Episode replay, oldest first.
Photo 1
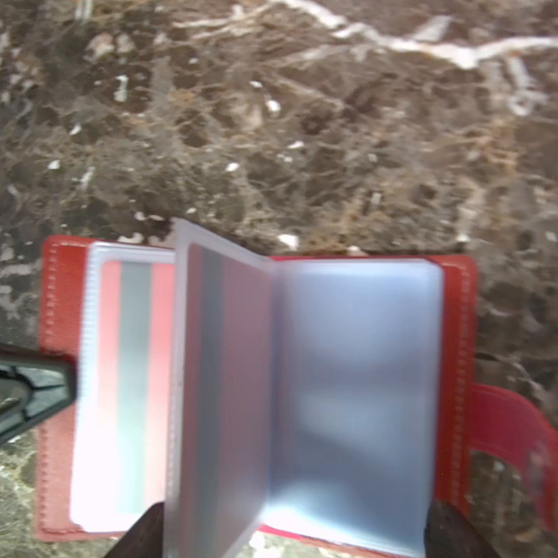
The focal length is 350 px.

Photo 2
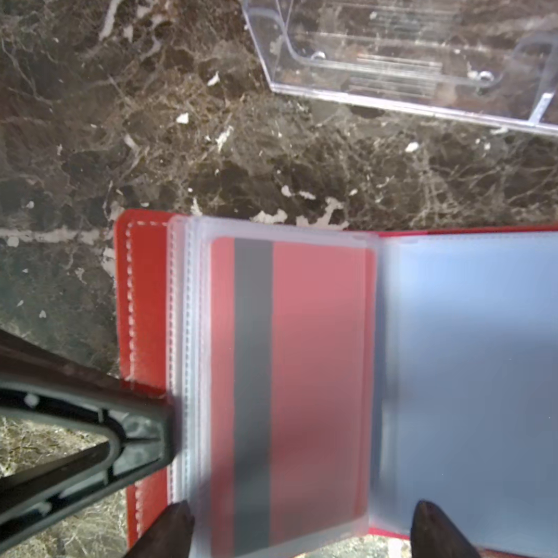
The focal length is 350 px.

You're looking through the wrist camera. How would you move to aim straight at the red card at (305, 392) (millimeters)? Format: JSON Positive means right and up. {"right_mm": 3, "up_mm": 27}
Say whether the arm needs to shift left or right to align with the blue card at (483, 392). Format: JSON {"value": "right"}
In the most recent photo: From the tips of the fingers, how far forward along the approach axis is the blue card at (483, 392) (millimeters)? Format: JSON {"value_mm": 31}
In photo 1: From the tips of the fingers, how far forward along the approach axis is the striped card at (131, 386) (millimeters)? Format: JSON {"value_mm": 45}
